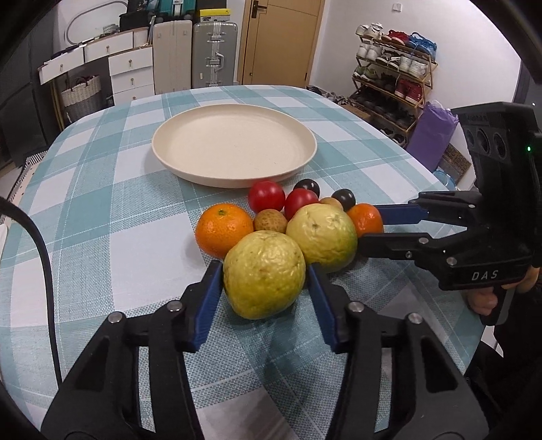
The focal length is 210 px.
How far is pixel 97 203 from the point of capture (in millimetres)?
187

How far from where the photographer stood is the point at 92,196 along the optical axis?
19.3 cm

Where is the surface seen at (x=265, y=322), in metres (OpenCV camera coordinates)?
(0.000, 0.081, 0.138)

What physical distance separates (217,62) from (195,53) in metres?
0.21

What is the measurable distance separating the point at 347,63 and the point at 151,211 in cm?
255.8

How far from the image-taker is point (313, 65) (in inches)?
89.03

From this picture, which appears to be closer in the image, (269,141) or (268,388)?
(268,388)

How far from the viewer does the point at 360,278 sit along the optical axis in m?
0.17

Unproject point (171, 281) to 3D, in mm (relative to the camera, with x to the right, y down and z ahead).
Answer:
(-76, 55, 149)

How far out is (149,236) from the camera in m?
0.17

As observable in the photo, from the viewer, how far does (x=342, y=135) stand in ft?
1.25

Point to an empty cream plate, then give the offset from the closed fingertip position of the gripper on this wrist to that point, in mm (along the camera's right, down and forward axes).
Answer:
(234,149), offset (-44, -123, 148)

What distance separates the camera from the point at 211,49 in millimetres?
1242

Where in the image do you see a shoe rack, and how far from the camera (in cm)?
(393,78), 134.1 cm

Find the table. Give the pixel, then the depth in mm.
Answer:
(102, 220), 174 mm

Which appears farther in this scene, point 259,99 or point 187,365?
point 259,99

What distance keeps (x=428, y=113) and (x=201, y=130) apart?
174.5 centimetres

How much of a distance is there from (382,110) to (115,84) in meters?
2.35

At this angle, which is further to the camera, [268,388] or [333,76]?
[333,76]

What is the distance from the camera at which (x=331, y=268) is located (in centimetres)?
14.0
